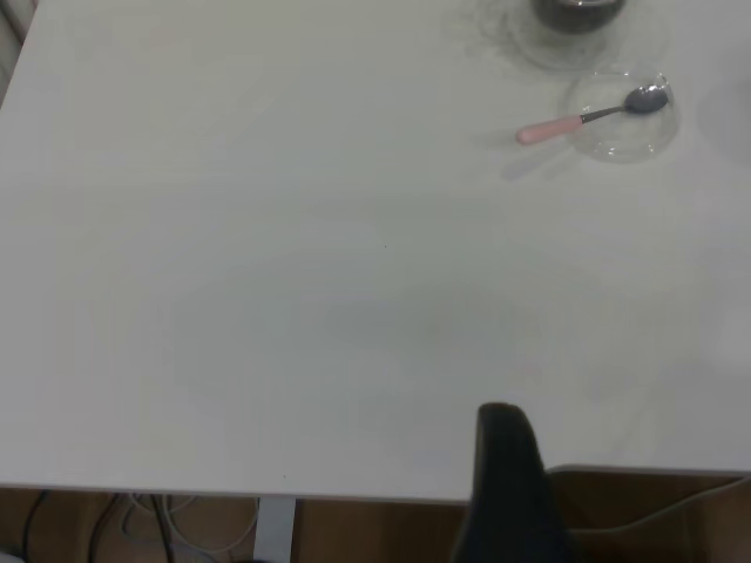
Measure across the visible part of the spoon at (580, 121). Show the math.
Real size ≈ 12.4 cm
Opposite edges: (518, 142), (665, 93)
Size in the image = √((665 − 518)² + (142 − 93)²) = 155 px
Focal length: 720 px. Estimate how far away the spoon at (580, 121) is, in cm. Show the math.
Distance from the camera = focal length × real size ÷ size in the image = 720 × 12.4 ÷ 155 = 57.6 cm
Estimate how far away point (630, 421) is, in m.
0.472
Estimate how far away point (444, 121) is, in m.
0.575
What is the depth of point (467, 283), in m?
0.517
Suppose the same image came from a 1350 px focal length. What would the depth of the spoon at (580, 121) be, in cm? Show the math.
Distance from the camera = focal length × real size ÷ size in the image = 1350 × 12.4 ÷ 155 = 108.0 cm
